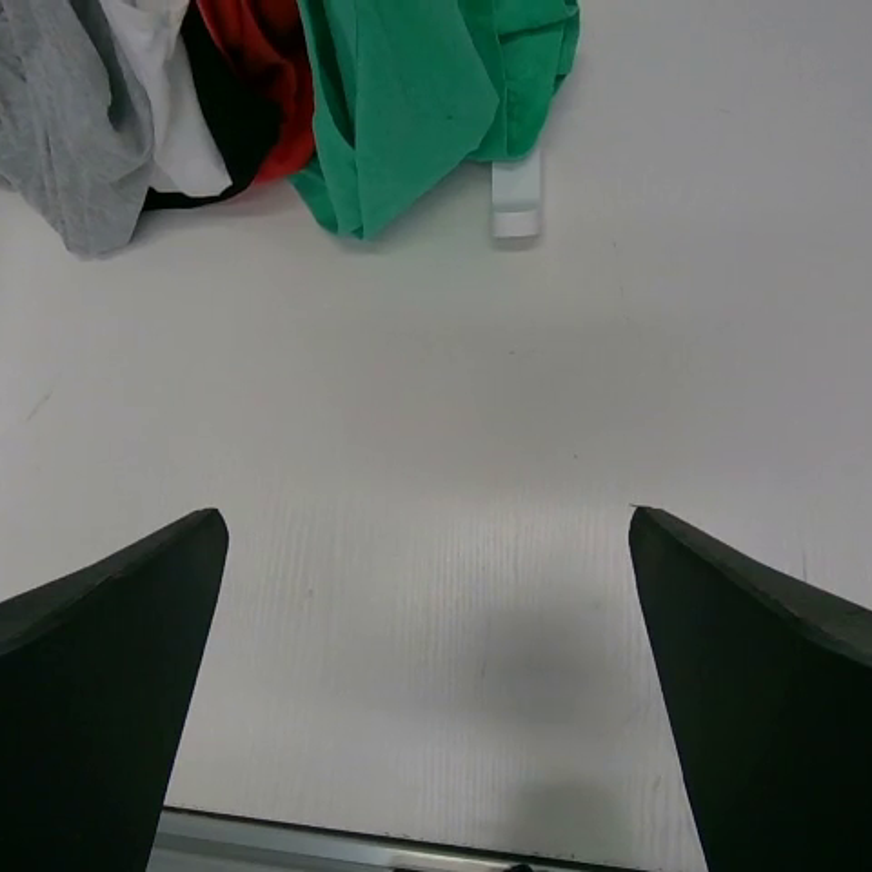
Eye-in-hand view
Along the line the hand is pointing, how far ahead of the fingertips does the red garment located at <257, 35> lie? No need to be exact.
about 28 centimeters

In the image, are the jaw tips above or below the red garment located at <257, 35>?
below

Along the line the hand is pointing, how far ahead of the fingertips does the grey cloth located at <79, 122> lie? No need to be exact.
about 31 centimeters

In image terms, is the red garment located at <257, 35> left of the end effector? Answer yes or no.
yes

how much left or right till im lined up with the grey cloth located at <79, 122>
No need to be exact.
left 20 centimeters

